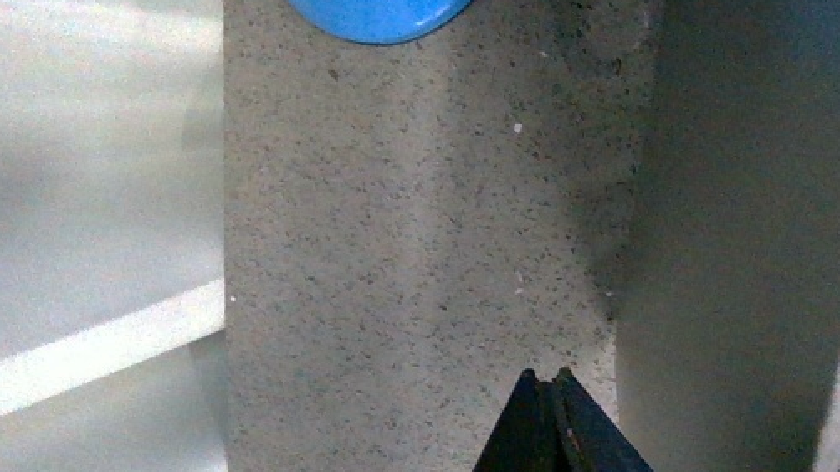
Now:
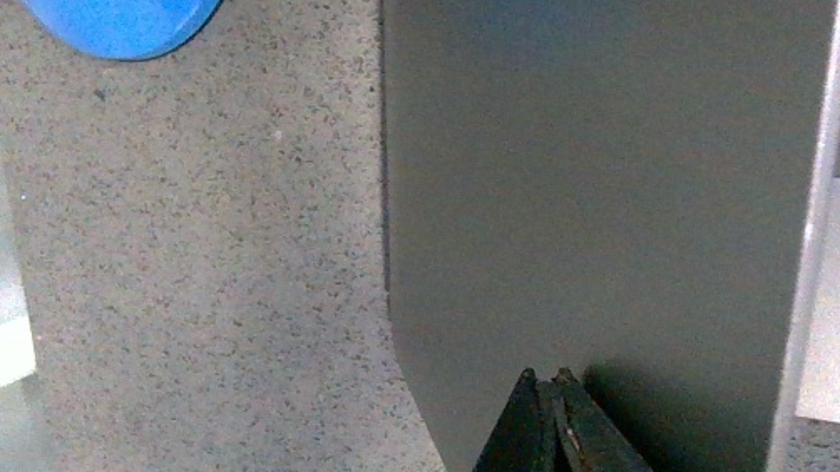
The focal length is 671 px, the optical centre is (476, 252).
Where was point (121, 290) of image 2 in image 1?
[324, 262]
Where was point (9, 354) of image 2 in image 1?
[206, 311]
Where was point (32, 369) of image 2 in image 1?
[223, 327]
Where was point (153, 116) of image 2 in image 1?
[386, 99]
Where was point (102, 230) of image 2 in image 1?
[315, 203]
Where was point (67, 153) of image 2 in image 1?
[291, 127]
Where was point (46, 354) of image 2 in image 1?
[236, 315]
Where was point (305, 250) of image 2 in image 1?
[528, 243]
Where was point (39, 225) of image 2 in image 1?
[250, 192]
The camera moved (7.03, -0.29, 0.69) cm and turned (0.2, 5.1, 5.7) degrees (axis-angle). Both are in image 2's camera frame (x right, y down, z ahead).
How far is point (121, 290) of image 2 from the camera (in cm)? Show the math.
Match in image 1: (324, 262)
Lens distortion: small
Corrected for the turn = (324, 262) rotated by (-0.2, -5.1, -5.7) degrees = (262, 283)
Disparity in x = 262 - 121 = 141 px
Pixels from centre = 262 - 476 = -214 px
Depth = (focal length · move right - pixels from centre · move ahead) / disparity = (671 · 7.03 - (-214) · 0.69) / 141 = (4717.13 - (-147.66)) / 141 = 4864.79 / 141 = 34.5 cm
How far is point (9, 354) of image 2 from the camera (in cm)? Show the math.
Match in image 1: (206, 311)
Lens distortion: small
Corrected for the turn = (206, 311) rotated by (-0.2, -5.1, -5.7) degrees = (142, 346)
Disparity in x = 142 - 9 = 133 px
Pixels from centre = 142 - 476 = -334 px
Depth = (focal length · move right - pixels from centre · move ahead) / disparity = (671 · 7.03 - (-334) · 0.69) / 133 = (4717.13 - (-230.46)) / 133 = 4947.59 / 133 = 37.2 cm
